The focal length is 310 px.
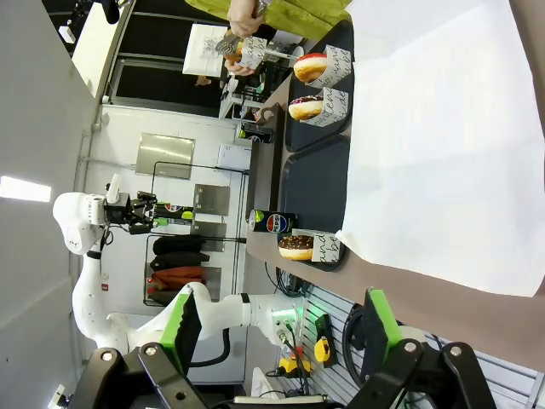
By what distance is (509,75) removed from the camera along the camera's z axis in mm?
225

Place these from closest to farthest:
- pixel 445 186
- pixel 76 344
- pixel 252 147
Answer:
pixel 445 186 → pixel 252 147 → pixel 76 344

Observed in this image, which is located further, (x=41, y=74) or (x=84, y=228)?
(x=41, y=74)

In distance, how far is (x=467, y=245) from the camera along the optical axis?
0.28 m

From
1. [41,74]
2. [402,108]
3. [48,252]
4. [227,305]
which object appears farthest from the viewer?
[48,252]

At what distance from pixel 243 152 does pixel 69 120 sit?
188.5 centimetres

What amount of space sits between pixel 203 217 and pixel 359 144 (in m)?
3.05

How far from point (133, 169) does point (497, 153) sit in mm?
3416

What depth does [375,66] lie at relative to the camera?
42.3 centimetres

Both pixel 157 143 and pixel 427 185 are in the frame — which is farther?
pixel 157 143

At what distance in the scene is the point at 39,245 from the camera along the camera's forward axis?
1.96 m

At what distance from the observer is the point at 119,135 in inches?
121.59

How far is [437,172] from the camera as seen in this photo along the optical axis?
328mm

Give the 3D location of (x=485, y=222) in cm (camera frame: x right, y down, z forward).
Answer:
(21.6, 1.2, 26.1)

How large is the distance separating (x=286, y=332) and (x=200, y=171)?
8.669 feet

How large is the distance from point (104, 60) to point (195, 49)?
140.2 cm

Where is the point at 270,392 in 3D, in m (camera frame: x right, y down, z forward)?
(-0.010, 0.684, 1.024)

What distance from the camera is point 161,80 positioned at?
3.26 meters

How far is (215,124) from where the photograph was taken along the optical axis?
11.104 ft

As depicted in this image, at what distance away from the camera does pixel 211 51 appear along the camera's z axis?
2.24 m

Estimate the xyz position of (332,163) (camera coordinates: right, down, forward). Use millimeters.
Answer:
(120, -96, 610)

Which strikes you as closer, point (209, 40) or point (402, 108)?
point (402, 108)

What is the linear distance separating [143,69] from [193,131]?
1.04 metres
